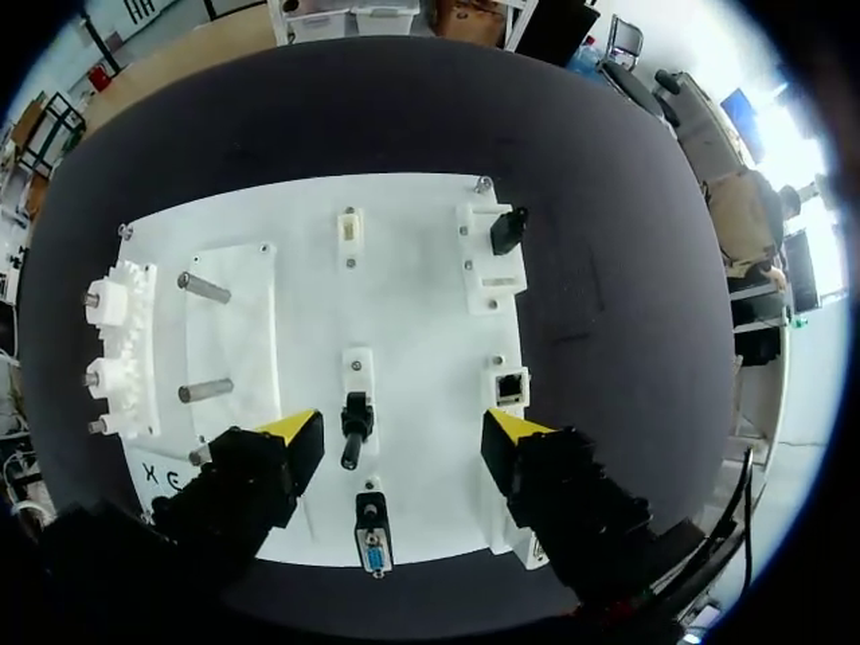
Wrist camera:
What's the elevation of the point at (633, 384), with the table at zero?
Its height is 0.0 cm.
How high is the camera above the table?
It's 16.1 cm up.
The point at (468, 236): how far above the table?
Its height is 2.7 cm.
